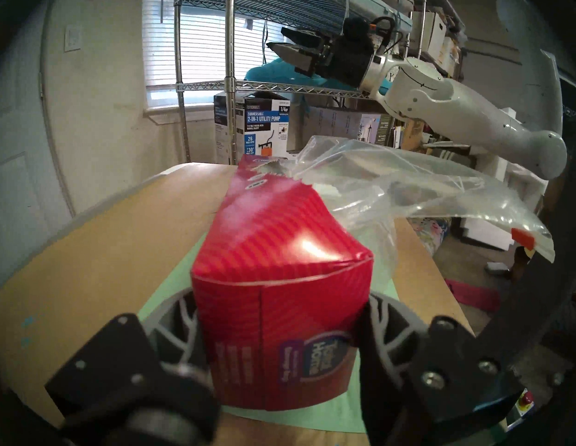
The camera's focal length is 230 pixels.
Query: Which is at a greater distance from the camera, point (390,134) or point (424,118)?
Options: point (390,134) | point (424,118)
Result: point (390,134)
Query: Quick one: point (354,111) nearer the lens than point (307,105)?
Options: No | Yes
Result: Yes
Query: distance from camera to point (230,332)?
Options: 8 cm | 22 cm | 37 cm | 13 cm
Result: 8 cm
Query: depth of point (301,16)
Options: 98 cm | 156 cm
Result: 98 cm
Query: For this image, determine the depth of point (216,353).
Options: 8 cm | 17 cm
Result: 8 cm
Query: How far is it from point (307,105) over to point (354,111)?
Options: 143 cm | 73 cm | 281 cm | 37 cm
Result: 37 cm
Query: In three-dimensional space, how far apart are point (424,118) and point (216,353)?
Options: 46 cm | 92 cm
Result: 46 cm
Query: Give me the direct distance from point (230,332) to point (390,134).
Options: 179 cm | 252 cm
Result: 179 cm
